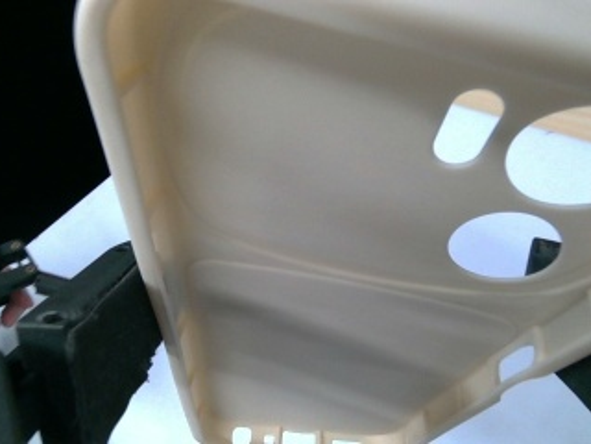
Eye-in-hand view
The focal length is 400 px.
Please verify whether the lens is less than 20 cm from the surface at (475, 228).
No
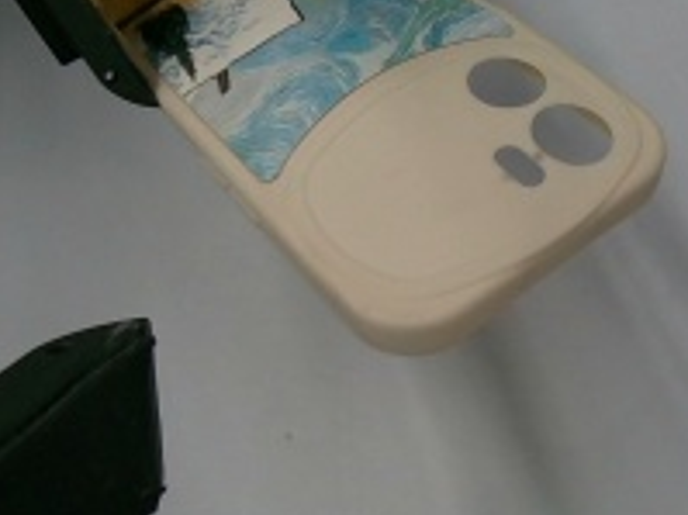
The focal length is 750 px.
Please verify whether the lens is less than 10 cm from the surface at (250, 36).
No
